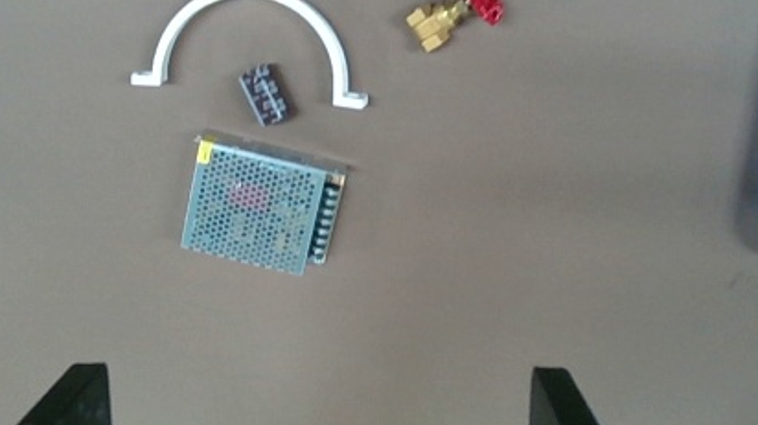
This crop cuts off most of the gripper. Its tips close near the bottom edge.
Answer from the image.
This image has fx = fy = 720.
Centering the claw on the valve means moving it 6.6 centimetres right and 12.0 centimetres up.
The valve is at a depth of 57.5 centimetres.
